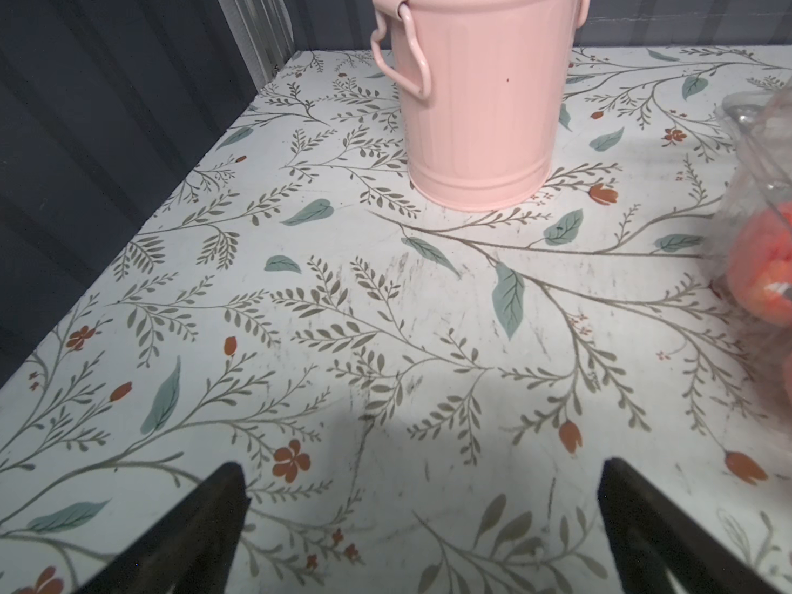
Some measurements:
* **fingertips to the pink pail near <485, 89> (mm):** 144
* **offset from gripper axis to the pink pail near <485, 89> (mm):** 29 to the right and 82 up
